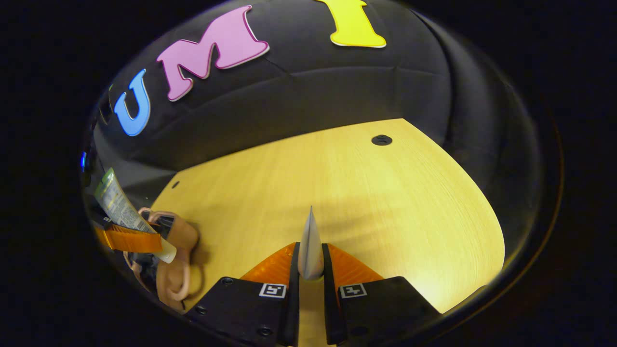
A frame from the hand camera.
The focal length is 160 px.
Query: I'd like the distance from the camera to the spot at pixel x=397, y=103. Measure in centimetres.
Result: 36.6 centimetres
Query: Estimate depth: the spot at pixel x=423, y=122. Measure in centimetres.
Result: 40.9 centimetres
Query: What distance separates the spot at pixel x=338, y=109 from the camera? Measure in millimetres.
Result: 393 millimetres
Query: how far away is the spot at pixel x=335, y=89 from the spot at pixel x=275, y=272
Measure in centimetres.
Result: 43.2 centimetres
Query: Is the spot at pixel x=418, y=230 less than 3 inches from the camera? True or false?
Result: False
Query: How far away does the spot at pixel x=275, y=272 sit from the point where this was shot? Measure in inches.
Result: 3.3 inches
